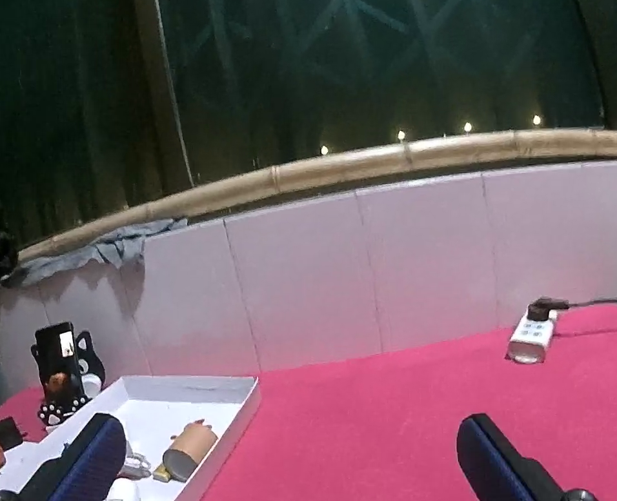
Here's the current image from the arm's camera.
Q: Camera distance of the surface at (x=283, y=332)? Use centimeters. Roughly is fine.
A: 60
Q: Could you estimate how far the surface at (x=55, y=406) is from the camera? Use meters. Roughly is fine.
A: 0.48
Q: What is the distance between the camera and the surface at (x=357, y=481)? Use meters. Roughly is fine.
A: 0.33
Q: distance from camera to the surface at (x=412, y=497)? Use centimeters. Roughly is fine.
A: 29
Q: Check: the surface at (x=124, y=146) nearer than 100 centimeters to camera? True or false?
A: True
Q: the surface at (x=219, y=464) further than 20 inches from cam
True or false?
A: False
